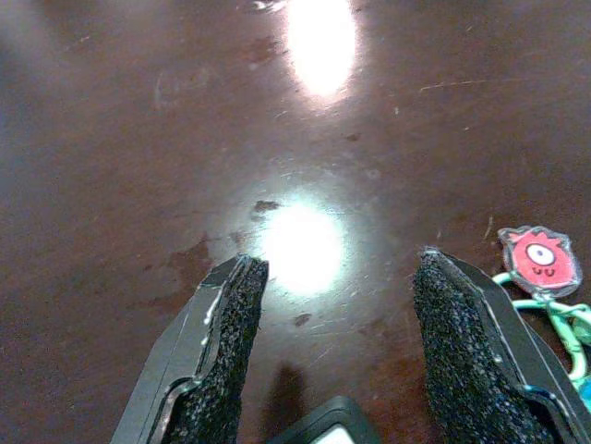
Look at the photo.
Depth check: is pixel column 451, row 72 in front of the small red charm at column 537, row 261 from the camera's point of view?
nope

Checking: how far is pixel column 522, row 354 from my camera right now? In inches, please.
roughly 2.6 in

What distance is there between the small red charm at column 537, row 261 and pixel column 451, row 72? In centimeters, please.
roughly 11.9 cm

